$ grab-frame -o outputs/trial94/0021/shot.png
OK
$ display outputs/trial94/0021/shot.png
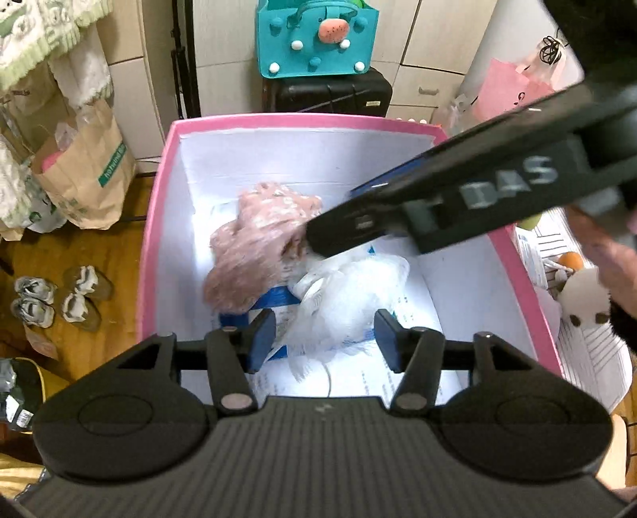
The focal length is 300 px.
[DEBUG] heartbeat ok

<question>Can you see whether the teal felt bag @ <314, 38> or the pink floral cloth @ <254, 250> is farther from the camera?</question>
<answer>The teal felt bag</answer>
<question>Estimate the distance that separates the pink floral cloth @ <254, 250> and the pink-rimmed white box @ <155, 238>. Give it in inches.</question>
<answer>About 2.2 in</answer>
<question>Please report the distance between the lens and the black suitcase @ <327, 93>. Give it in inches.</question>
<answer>About 27.6 in</answer>
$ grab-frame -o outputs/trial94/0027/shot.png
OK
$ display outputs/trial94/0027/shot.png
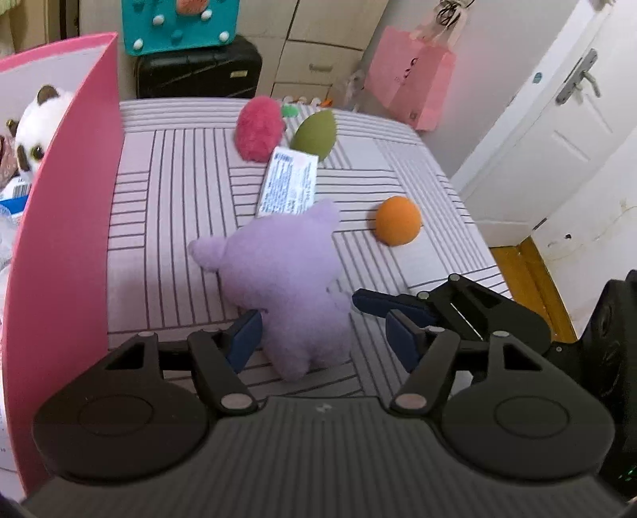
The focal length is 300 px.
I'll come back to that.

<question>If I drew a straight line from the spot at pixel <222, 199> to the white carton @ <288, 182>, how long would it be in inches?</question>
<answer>About 2.1 in</answer>
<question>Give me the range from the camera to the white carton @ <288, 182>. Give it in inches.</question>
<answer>About 9.1 in</answer>
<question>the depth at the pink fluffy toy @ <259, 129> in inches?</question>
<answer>About 9.2 in</answer>
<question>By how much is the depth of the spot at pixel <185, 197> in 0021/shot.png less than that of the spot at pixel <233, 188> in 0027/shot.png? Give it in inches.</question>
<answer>1.4 in</answer>
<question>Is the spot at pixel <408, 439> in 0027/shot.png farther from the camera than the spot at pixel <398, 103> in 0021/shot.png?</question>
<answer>No</answer>
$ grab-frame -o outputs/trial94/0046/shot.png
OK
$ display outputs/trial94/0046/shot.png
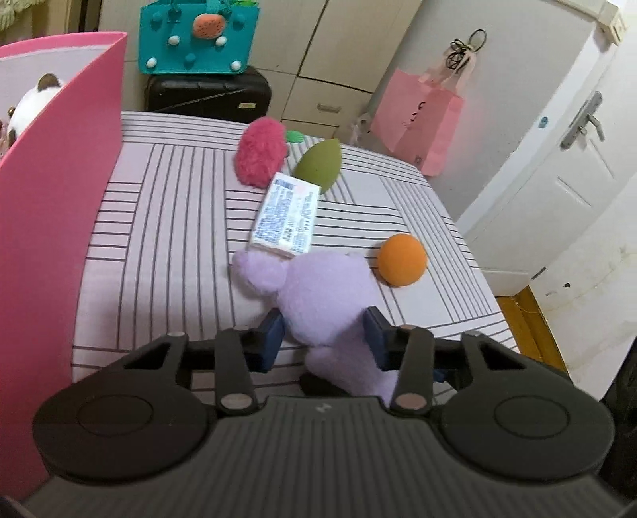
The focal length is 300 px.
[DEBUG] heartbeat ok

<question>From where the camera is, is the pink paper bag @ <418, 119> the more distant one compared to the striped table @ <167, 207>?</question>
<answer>Yes</answer>
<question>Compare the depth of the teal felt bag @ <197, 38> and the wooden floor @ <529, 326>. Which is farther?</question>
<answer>The wooden floor</answer>
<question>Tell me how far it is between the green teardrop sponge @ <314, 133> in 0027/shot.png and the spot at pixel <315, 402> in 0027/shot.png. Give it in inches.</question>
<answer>About 10.0 in</answer>
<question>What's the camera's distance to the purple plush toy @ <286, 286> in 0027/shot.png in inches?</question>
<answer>About 6.5 in</answer>
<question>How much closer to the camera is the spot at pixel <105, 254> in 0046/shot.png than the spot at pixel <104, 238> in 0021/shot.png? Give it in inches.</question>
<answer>30.0 in</answer>
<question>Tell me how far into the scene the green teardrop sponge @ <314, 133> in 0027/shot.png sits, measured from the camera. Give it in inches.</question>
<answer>About 10.6 in</answer>
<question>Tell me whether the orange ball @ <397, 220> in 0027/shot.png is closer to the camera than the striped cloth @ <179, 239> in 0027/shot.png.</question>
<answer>No</answer>
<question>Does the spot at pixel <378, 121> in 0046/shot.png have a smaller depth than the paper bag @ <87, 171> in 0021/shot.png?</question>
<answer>No</answer>
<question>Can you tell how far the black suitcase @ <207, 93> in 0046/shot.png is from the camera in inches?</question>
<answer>About 25.9 in</answer>
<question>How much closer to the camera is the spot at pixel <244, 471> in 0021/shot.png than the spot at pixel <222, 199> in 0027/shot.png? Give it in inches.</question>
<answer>7.5 in</answer>
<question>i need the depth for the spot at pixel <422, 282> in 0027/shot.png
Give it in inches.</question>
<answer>About 9.9 in</answer>
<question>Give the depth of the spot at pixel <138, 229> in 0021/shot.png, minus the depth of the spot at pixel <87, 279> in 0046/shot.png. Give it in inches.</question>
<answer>32.5 in</answer>
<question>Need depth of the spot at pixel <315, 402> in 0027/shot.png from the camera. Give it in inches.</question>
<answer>About 2.2 in</answer>
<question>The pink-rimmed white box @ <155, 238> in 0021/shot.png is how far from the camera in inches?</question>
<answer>About 5.1 in</answer>
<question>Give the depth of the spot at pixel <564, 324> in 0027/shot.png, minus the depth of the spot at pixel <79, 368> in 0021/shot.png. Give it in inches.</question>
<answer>20.2 in</answer>
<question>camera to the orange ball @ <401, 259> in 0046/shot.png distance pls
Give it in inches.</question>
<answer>About 8.7 in</answer>
